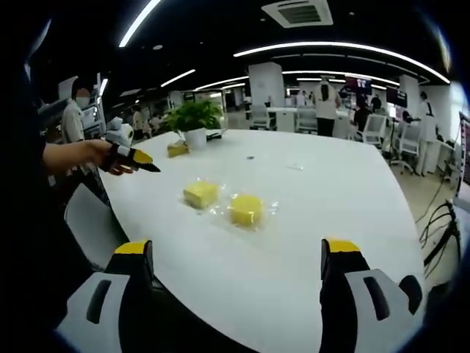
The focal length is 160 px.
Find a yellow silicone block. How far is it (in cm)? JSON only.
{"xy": [201, 193], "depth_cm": 42.3}
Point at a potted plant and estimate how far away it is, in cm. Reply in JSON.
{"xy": [194, 117], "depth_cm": 86.9}
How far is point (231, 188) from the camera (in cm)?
50.5
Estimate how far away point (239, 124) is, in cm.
550.5
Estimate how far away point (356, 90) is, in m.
2.021
